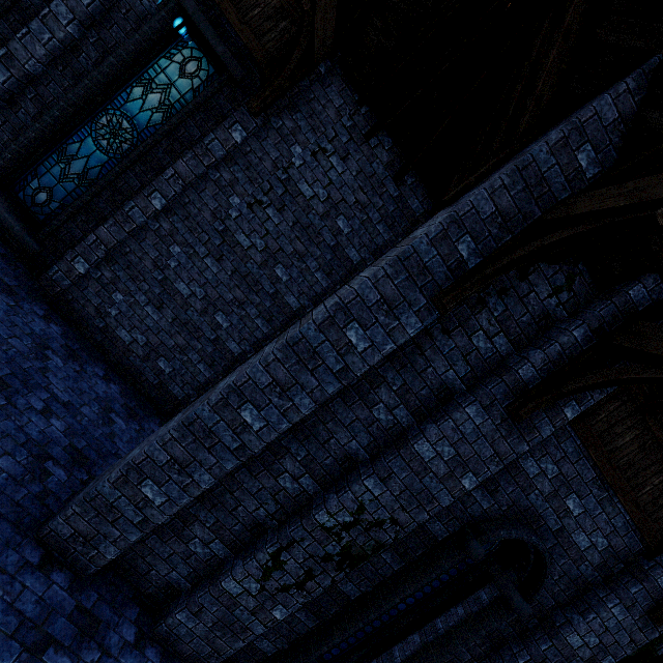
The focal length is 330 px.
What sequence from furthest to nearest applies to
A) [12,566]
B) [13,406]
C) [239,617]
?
1. [13,406]
2. [239,617]
3. [12,566]

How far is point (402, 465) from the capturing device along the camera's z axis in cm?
398

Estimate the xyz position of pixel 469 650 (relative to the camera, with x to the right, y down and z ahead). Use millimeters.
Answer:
(2086, 4805, 5000)

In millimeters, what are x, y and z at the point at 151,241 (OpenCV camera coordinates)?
(-3465, -1727, 6391)

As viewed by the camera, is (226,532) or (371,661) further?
(371,661)

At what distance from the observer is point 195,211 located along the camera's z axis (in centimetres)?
633

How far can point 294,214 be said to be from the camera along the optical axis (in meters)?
6.45

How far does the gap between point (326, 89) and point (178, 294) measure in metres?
4.76

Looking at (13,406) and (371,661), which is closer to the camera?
(13,406)

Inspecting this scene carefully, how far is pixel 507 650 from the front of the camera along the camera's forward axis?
4945 millimetres

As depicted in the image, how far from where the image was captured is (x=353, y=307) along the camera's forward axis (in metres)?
3.56

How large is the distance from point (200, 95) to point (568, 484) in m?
8.62

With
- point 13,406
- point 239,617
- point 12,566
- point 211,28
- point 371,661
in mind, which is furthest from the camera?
point 211,28

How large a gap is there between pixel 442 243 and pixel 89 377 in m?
6.45

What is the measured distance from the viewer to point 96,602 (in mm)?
3982

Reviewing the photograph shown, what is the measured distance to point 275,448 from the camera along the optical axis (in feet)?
13.6

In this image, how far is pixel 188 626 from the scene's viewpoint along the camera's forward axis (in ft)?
14.0

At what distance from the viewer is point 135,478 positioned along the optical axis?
3801mm

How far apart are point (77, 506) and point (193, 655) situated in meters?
2.55

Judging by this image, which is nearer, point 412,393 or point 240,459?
point 240,459

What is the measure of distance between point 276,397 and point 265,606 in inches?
113

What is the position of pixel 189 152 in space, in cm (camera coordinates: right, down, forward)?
(-260, -327, 606)

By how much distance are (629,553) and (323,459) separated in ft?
15.6
